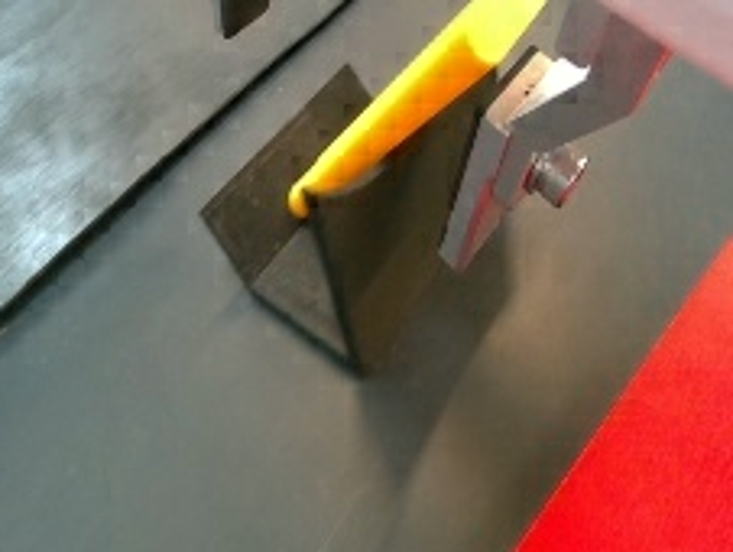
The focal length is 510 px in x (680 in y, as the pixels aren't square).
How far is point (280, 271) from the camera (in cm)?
26.4
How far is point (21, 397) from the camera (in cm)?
27.9
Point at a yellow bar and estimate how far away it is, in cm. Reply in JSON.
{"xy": [488, 27], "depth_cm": 15.0}
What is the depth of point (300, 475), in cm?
19.7
